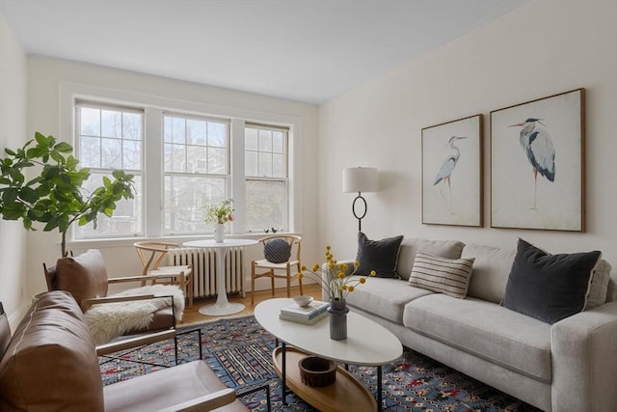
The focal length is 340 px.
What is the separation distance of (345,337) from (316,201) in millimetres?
3536

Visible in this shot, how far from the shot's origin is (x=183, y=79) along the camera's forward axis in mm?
4270

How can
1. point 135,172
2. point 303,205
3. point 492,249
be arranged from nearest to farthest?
point 492,249
point 135,172
point 303,205

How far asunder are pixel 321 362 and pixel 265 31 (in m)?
2.79

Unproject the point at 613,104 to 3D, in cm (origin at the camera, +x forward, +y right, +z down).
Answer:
(227, 203, -67)

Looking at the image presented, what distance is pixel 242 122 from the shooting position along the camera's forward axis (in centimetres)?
476

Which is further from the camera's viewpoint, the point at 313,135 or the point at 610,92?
the point at 313,135

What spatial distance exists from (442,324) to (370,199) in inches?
89.1

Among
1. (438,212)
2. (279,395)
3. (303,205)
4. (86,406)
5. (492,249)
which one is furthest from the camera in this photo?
(303,205)

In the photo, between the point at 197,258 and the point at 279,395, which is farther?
the point at 197,258

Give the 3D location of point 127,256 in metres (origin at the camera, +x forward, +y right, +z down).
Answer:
(4.01, -2.12, 0.59)

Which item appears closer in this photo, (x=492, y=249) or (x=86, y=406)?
(x=86, y=406)

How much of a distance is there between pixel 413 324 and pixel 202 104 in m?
3.62

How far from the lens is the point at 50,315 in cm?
112

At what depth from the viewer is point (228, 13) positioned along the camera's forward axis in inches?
112

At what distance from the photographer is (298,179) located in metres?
5.17

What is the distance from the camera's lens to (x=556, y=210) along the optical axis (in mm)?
2541

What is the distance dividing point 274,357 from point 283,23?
2720 millimetres

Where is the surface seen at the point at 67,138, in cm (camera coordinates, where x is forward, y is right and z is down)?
(373, -263, -74)

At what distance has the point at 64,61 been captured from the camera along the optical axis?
3711 mm

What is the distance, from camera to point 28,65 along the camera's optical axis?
140 inches

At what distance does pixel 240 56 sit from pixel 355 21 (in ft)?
4.29

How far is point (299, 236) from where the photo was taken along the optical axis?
509cm
